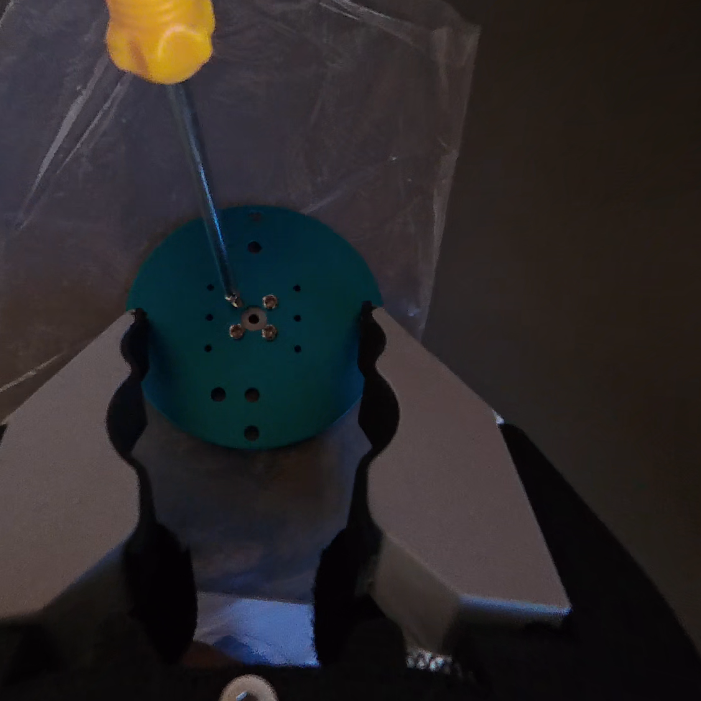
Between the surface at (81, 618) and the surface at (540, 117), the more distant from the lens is the surface at (540, 117).
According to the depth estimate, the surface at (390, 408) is 101 mm from the camera.
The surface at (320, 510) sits 145 mm from the camera.
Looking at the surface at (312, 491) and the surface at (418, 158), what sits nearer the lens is the surface at (312, 491).
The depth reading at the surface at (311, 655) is 133 mm.
